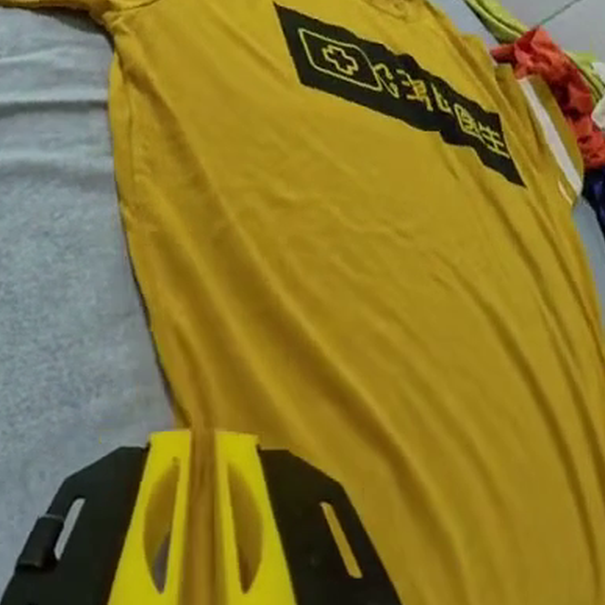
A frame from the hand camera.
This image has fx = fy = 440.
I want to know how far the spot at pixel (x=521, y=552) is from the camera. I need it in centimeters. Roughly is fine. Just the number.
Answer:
29
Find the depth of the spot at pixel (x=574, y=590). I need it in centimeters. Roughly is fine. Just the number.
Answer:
33
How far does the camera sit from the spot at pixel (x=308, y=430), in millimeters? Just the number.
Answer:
210
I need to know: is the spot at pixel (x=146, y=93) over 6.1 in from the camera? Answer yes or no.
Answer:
Yes.
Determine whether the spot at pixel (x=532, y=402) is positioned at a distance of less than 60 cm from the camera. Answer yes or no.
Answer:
Yes.
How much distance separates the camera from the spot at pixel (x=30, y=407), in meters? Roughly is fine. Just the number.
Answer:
0.14
